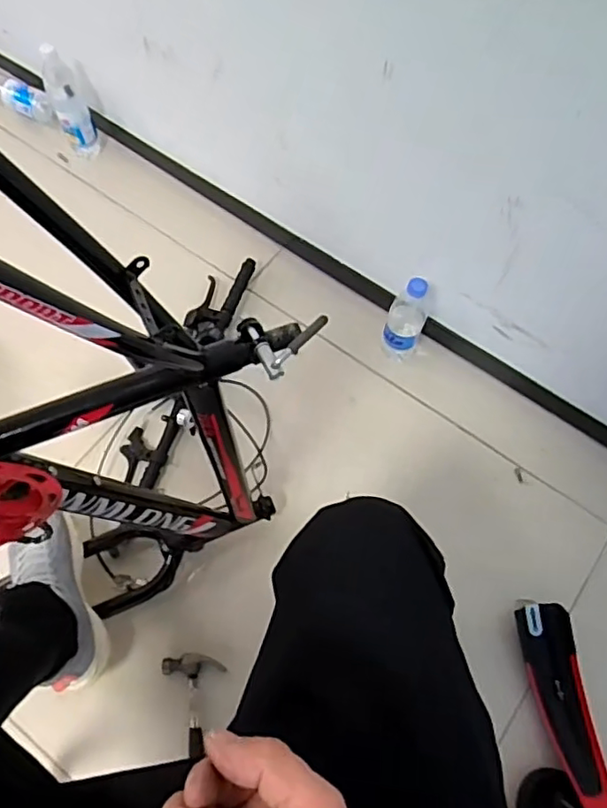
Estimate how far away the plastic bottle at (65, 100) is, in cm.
125.0
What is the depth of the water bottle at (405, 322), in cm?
106.4
